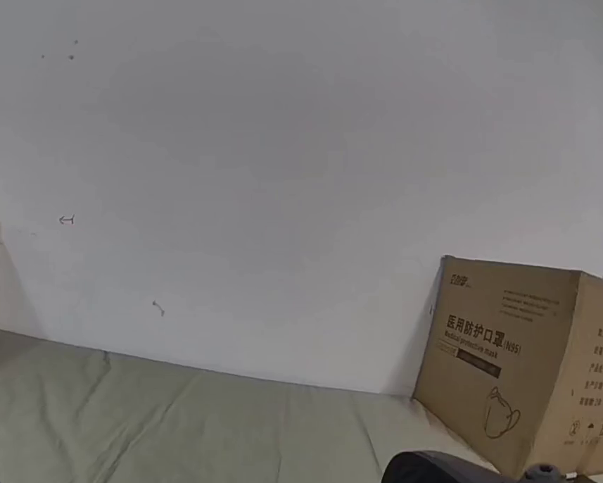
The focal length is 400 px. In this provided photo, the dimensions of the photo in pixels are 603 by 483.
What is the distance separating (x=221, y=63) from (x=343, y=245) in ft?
2.296

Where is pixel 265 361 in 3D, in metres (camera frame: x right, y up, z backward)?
(-0.103, -0.381, -1.249)

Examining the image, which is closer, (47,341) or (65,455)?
(65,455)

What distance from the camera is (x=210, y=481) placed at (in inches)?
22.86

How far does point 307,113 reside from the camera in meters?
1.283

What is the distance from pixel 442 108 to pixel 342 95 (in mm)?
394

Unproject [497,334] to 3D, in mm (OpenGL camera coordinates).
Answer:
(572, -241, -1064)

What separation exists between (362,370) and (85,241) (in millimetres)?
1010

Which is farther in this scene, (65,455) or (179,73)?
(179,73)

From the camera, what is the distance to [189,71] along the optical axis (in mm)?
1186

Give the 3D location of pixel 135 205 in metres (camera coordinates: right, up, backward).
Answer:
(-0.499, 0.114, -1.144)

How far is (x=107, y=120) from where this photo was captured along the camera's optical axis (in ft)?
3.669

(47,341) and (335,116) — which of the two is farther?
(335,116)

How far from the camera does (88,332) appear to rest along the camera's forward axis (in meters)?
1.100

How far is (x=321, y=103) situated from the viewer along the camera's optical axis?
4.249 ft

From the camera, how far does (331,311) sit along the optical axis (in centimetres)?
130.6

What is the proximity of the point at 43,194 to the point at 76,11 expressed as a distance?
0.668m

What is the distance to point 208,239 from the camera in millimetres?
1204

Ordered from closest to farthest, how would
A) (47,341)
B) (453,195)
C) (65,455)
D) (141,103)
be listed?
(65,455), (47,341), (141,103), (453,195)

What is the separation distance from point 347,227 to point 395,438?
2.145ft

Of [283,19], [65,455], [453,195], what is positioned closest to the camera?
[65,455]

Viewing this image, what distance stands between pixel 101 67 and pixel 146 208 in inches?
19.64

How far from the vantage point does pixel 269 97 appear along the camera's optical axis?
125.1 cm
